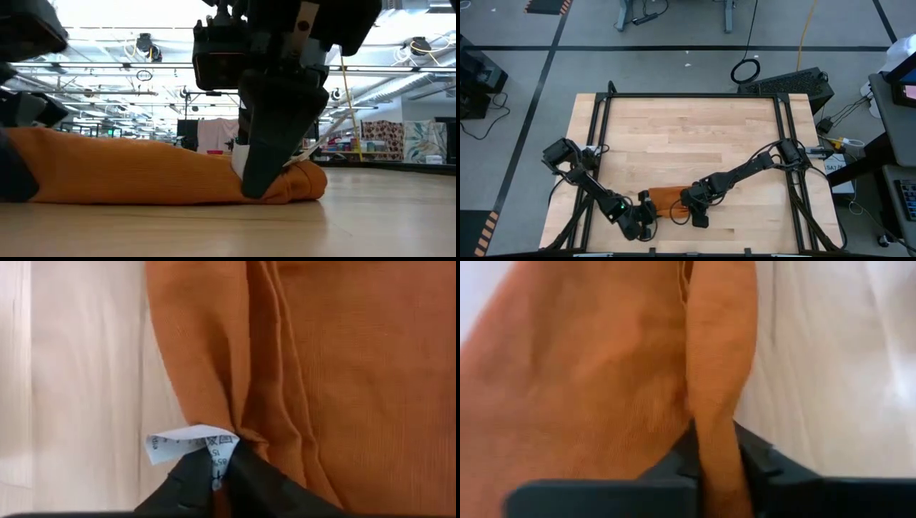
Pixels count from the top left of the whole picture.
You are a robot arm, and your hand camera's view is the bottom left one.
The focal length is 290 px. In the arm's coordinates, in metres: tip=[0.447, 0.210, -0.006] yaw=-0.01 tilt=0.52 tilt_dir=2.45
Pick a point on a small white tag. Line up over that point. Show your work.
Small white tag: pixel (192, 446)
Spot straight below the gripper: (222, 449)
Offset right in the image ~ -0.004 m
Offset up in the image ~ 0.004 m
Image right, in the arm's axes = (cos(yaw), sin(yaw)) = (cos(-0.01), sin(-0.01)) = (1.000, -0.010)
Image up, in the arm's axes = (-sin(yaw), cos(yaw)) = (0.010, 1.000)
Move = offset right * image right + offset up * image up = -0.004 * (1.000, -0.010) + 0.004 * (0.010, 1.000) = (-0.004, 0.004) m
Goal = tip + move = (0.447, 0.210) + (-0.004, 0.004) = (0.443, 0.214) m
Distance to move = sqrt((-0.004)**2 + 0.004**2) = 0.006 m
Lined up before the move (within 0.02 m)? 0.006 < 0.02, so yes
